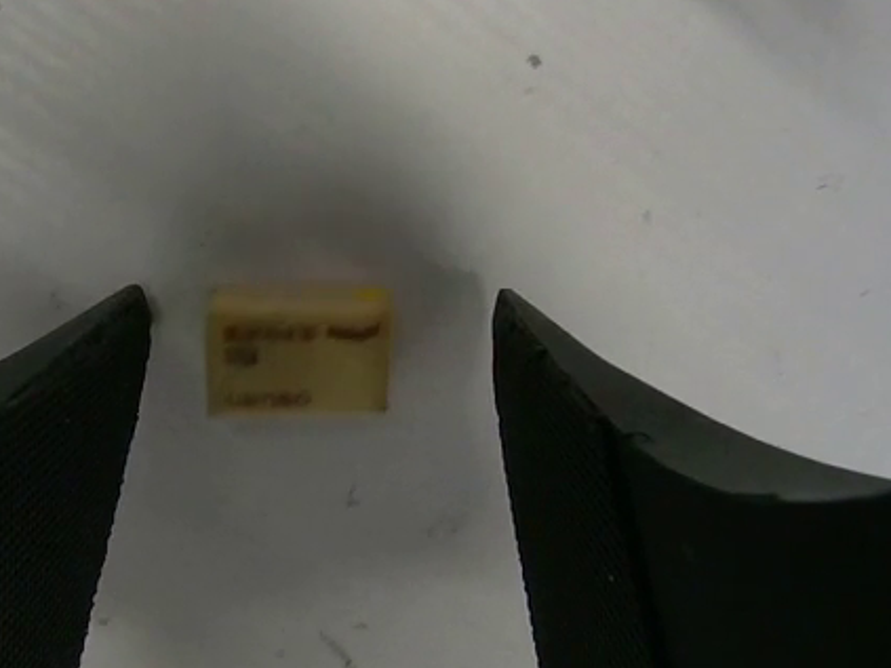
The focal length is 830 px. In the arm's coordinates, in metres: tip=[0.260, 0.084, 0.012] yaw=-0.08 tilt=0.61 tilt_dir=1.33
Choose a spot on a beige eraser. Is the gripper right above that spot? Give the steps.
Beige eraser: at (293, 350)
Where the gripper would land: (317, 308)
Error right in the picture ≈ -0.004 m
Error up in the picture ≈ -0.004 m
Picture right, in the arm's axes = (cos(yaw), sin(yaw)) = (cos(-0.08), sin(-0.08)) = (0.997, -0.080)
Picture up, in the arm's axes = (-sin(yaw), cos(yaw)) = (0.080, 0.997)
Move = error right × picture right + error up × picture up = -0.004 × (0.997, -0.080) + (-0.004) × (0.080, 0.997) = (-0.004, -0.004) m
New position = tip + move = (0.260, 0.084) + (-0.004, -0.004) = (0.256, 0.080) m
Length of the move = √((-0.004)² + (-0.004)²) = 0.006 m
Lined up (within 0.02 m)? 0.006 < 0.02, so yes
